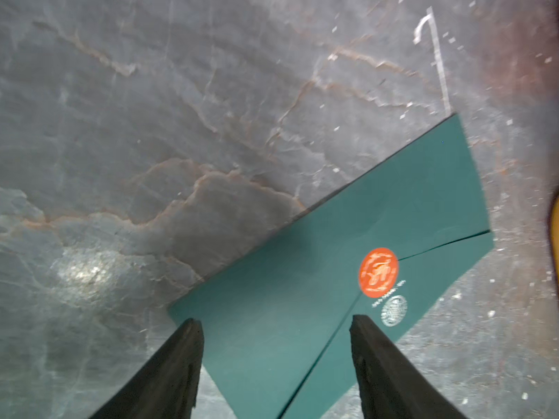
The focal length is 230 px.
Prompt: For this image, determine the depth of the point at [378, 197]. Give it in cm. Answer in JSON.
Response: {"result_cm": 15.1}

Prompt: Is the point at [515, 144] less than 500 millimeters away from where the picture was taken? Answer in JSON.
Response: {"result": true}

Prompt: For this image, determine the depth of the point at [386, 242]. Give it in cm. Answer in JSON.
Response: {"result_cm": 15.7}

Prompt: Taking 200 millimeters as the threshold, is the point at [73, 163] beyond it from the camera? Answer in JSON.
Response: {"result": false}

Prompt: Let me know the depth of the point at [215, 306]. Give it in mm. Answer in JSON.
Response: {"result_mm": 118}

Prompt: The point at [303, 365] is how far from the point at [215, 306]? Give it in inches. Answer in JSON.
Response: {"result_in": 2.6}

